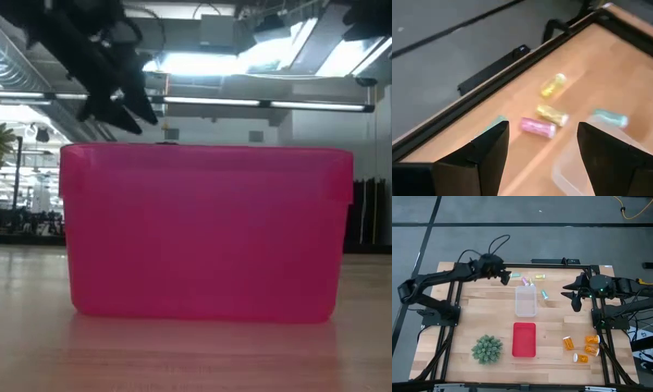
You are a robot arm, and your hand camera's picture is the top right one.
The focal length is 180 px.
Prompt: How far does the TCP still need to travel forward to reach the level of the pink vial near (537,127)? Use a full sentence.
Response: The forward distance from the fingertips along the tool axis to the pink vial near (537,127) is 18.7 centimeters.

